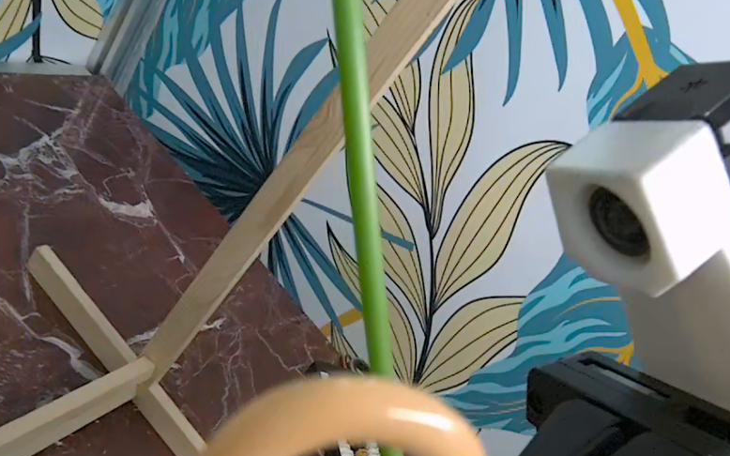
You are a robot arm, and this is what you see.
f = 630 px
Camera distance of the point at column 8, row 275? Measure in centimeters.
52

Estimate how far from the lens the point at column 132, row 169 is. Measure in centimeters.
74

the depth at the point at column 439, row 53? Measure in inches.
28

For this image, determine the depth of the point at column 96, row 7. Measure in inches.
32

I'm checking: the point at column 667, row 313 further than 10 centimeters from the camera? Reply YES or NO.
YES.

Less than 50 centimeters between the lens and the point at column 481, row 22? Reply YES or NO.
NO.

